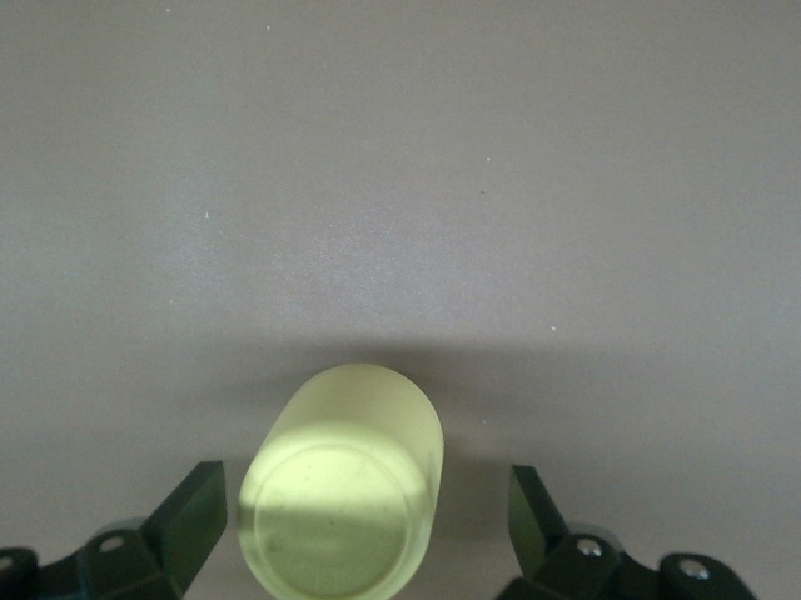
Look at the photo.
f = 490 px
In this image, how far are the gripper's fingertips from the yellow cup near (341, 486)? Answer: 3.0 centimetres
